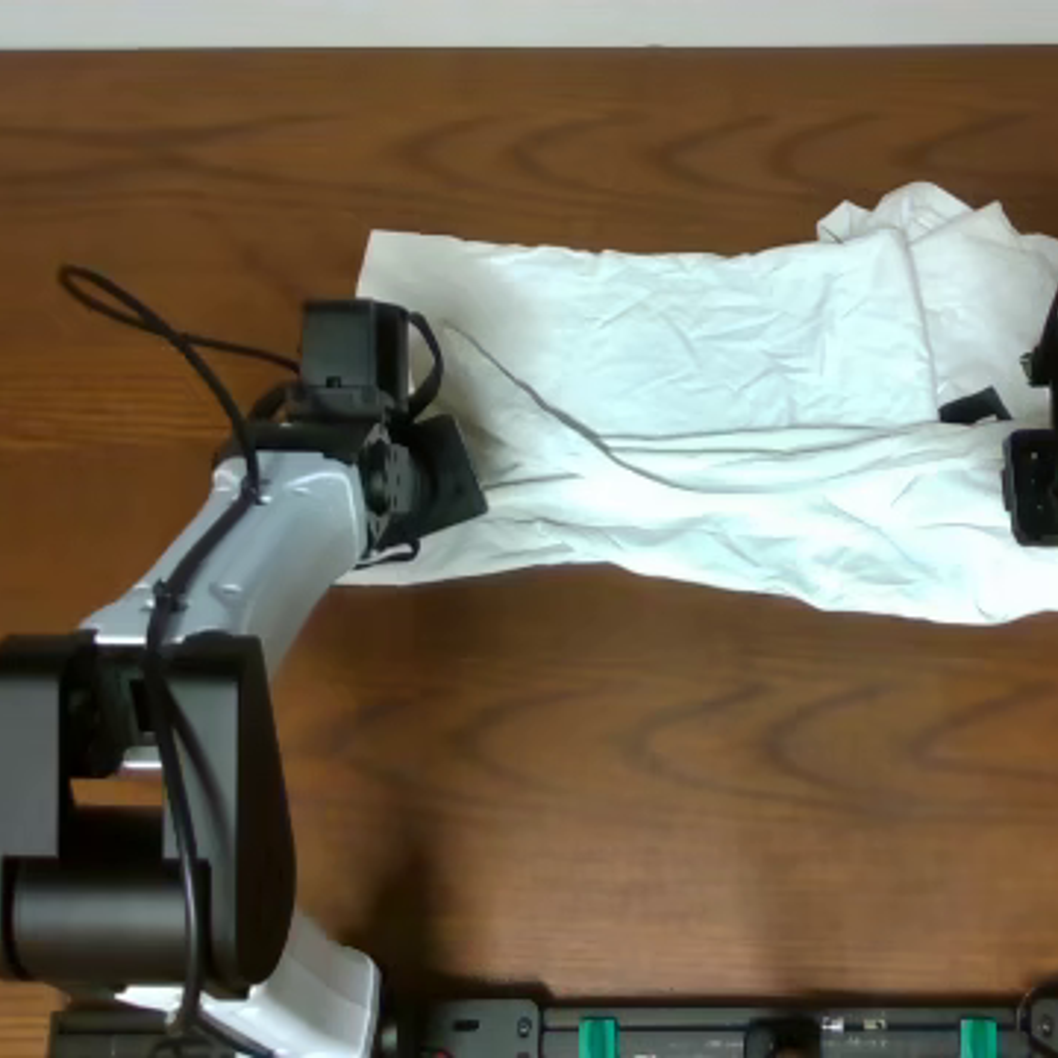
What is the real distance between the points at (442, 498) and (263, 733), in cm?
36.8
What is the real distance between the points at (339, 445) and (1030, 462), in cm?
39.8
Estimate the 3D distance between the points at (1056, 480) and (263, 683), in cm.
48.6
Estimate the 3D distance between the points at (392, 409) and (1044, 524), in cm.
38.1
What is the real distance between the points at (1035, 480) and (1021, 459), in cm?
1.5
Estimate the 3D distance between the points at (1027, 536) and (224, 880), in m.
0.51
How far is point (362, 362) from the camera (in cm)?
71.4
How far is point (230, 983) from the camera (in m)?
0.47
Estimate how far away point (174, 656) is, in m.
0.47
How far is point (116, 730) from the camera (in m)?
0.49
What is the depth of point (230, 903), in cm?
45.7
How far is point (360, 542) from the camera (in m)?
0.65
